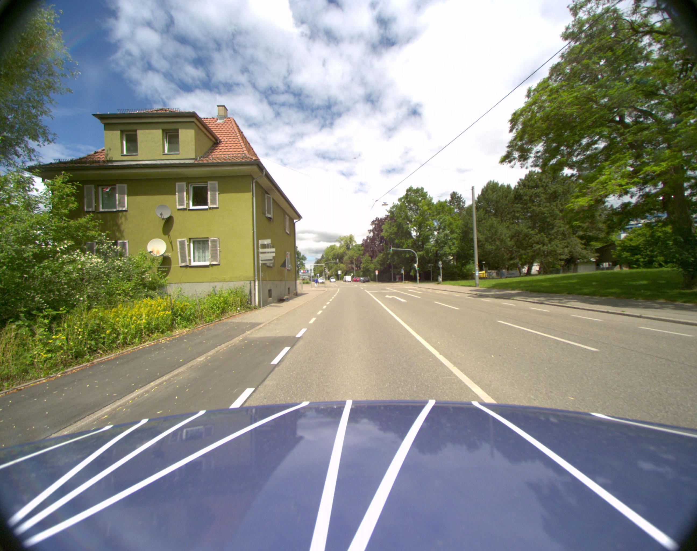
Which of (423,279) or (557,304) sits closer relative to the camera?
(557,304)

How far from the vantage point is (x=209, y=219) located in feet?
38.6

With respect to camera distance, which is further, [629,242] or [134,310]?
[629,242]

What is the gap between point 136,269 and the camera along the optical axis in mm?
8504

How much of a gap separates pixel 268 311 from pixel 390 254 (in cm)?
4191

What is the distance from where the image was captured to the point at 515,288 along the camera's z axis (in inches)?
798

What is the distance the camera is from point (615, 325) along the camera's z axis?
295 inches

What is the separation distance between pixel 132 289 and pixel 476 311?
1290 cm

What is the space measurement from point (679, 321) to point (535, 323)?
3.84 m

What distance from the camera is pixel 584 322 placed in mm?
7915

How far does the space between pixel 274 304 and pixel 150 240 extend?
6.82 metres

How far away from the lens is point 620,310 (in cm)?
948

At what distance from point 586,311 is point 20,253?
16.9 metres

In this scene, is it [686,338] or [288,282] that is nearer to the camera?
[686,338]

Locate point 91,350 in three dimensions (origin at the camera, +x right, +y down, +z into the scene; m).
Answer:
(-5.09, 1.42, 4.83)

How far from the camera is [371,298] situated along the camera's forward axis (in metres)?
17.5

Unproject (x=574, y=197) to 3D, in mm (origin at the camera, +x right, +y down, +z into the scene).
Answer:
(11116, -3983, 12129)

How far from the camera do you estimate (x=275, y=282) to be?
15.1 metres

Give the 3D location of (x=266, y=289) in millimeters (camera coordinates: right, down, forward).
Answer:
(-4616, 613, 13502)

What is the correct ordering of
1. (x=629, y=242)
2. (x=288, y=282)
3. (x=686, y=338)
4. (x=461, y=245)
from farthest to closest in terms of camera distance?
(x=461, y=245), (x=629, y=242), (x=288, y=282), (x=686, y=338)

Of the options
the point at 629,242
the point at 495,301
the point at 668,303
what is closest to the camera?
the point at 668,303

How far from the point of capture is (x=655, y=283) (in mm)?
15037

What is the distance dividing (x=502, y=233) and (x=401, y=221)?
54.8 feet
